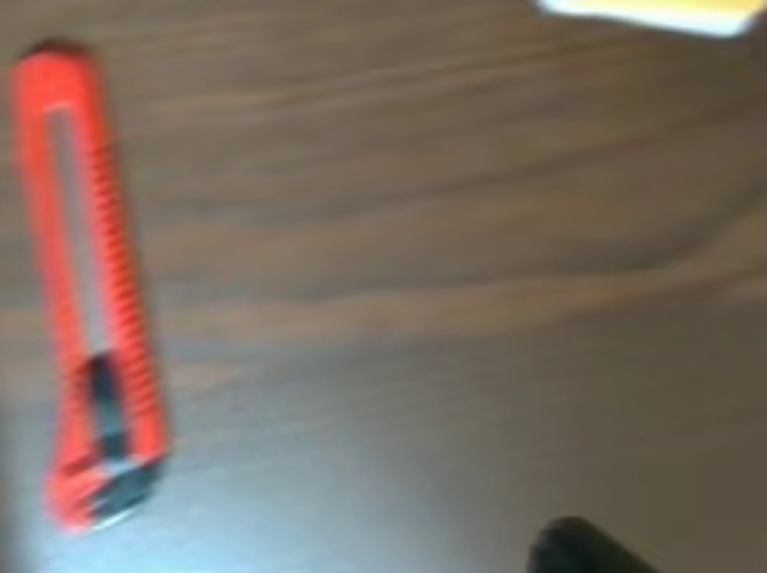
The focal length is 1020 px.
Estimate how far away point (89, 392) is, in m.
0.312
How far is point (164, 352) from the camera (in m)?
0.324
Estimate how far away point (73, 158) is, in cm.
31.4
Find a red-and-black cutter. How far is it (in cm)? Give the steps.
Location: (108, 383)
Opposite edges: (72, 43), (112, 518)
Size in pixels = sqrt((112 - 72)^2 + (518 - 43)^2) = 477 px
Real size ≈ 14.9 cm
Distance from the camera = focal length * real size / size in pixels = 1020 * 14.9 / 477 = 31.9 cm
